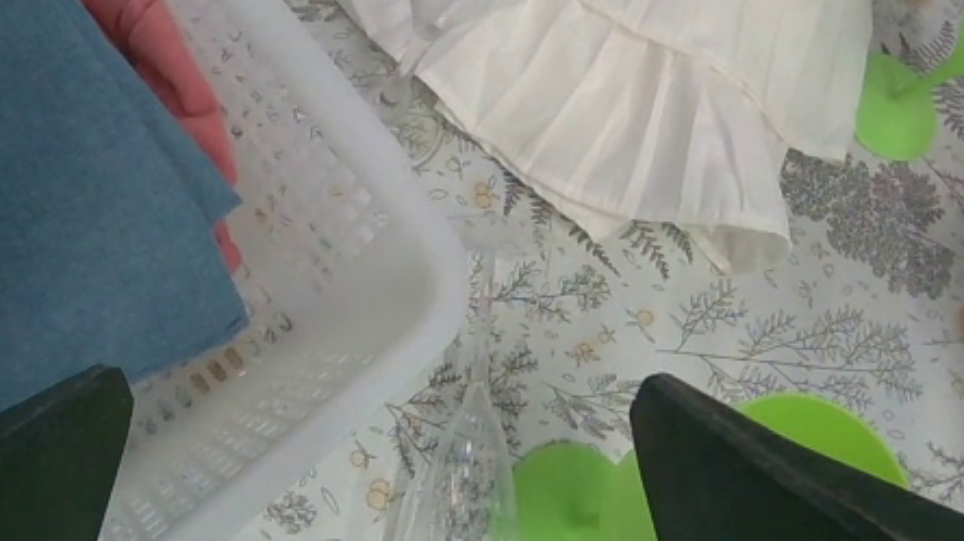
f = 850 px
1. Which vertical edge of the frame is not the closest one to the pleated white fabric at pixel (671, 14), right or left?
Left.
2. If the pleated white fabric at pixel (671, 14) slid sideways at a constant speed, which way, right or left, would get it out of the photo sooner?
Right.
